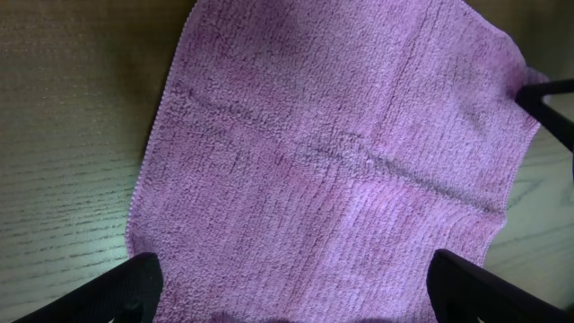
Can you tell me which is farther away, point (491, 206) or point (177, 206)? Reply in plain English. My answer is point (491, 206).
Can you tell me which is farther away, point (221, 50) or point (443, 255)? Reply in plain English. My answer is point (221, 50).
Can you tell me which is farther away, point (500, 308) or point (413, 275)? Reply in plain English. My answer is point (413, 275).
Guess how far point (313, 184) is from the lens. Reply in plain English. It's about 0.203m away.
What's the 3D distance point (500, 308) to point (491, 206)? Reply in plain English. I get 0.254m.
